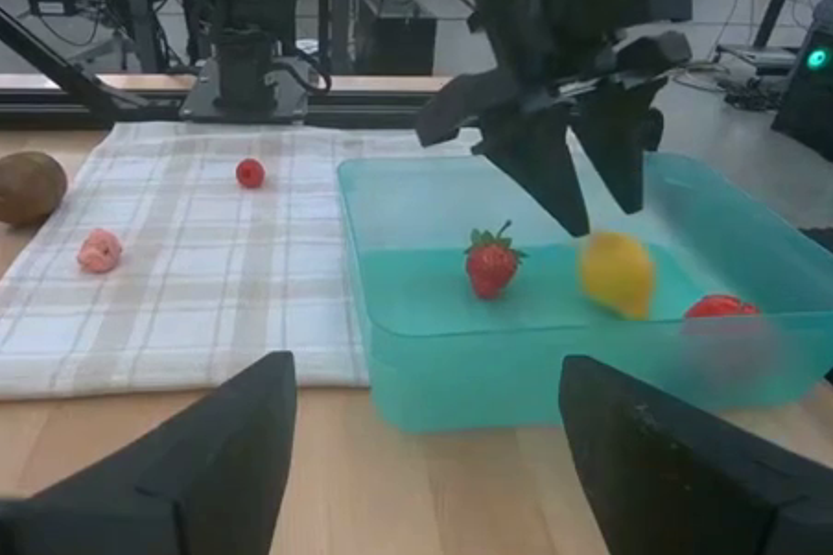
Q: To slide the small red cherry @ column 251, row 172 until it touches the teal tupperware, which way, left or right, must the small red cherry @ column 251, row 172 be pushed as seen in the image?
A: Right.
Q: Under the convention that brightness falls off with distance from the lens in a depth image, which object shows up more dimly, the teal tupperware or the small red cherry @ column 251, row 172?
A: The small red cherry.
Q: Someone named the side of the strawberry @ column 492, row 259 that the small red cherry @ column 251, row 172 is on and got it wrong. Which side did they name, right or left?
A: Right.
